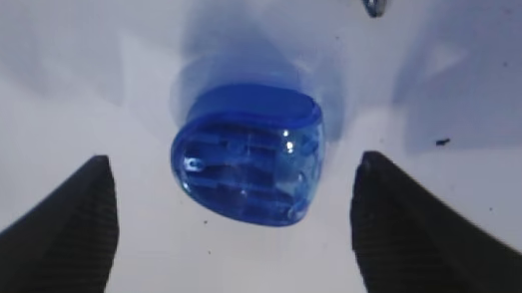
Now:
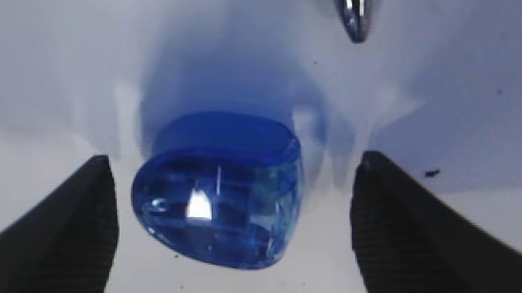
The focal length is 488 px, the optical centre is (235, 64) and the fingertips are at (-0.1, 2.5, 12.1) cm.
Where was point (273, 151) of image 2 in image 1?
[298, 117]
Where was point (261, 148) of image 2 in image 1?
[286, 114]
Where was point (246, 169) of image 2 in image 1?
[272, 133]
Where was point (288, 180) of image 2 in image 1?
[311, 144]
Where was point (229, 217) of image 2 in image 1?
[257, 177]
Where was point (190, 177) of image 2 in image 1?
[223, 140]
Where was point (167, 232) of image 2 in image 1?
[200, 191]
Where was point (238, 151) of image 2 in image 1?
[266, 116]
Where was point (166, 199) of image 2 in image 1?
[201, 160]
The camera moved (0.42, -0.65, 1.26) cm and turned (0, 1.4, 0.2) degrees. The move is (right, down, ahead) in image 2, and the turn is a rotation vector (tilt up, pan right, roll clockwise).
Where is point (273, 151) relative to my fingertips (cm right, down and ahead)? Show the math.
Match in image 1: (298, 117)
Lens distortion: small
Corrected for the turn = (298, 117) rotated by (0, -1.4, -0.2) degrees = (286, 117)
Parallax in y = 117 - 151 = -34 px
Pixels from centre = 117 - 64 = 53 px
Depth = (focal length * move down - pixels from centre * move ahead) / parallax = (488 * (-0.65) - 53 * 1.26) / (-34) = (-317.2 - 66.78) / (-34) = -383.98 / (-34) = 11.3 cm
Right of the camera = (x - centre x) * depth / focal length = (273 - 235) * 11.3 / 488 = 0.9 cm
Down from the camera = (y - centre y) * depth / focal length = (151 - 64) * 11.3 / 488 = 2.0 cm
Offset = (right, down, depth) - fingertips = (0.9, 2.0, 11.3) - (-0.1, 2.5, 12.1) = (1.0, -0.5, -0.8) cm
Would the fingertips close on that exact spot? yes
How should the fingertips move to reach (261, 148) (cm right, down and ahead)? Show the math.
Match in image 1: (286, 114)
Lens distortion: small
Corrected for the turn = (286, 114) rotated by (0, -1.4, -0.2) degrees = (274, 114)
Parallax in y = 114 - 148 = -34 px
Pixels from centre = 114 - 64 = 50 px
Depth = (focal length * move down - pixels from centre * move ahead) / parallax = (488 * (-0.65) - 50 * 1.26) / (-34) = (-317.2 - 63) / (-34) = -380.2 / (-34) = 11.2 cm
Right of the camera = (x - centre x) * depth / focal length = (261 - 235) * 11.2 / 488 = 0.6 cm
Down from the camera = (y - centre y) * depth / focal length = (148 - 64) * 11.2 / 488 = 1.9 cm
Offset = (right, down, depth) - fingertips = (0.6, 1.9, 11.2) - (-0.1, 2.5, 12.1) = (0.7, -0.6, -0.9) cm
Would the fingertips close on that exact spot? yes
